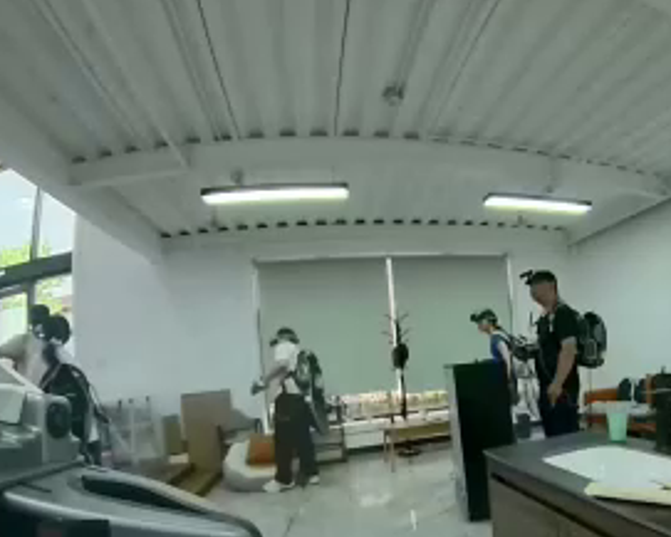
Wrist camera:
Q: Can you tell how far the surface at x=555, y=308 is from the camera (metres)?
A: 2.139 metres
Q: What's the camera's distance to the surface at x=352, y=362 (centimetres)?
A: 478.4 centimetres
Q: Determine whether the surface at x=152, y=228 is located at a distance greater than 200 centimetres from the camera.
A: yes
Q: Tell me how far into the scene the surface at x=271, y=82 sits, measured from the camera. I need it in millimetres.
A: 2511 millimetres
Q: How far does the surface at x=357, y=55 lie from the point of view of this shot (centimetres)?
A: 227.8 centimetres
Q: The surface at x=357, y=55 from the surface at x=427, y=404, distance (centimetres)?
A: 391.6 centimetres
